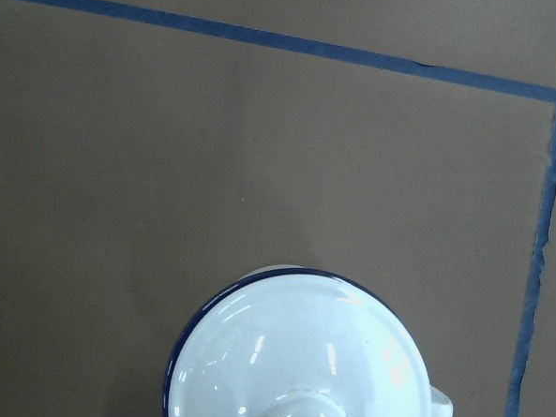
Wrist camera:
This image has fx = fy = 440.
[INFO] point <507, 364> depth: 283 mm
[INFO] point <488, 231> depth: 286 mm
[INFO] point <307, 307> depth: 175 mm
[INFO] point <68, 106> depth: 279 mm
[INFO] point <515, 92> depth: 291 mm
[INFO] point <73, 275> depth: 274 mm
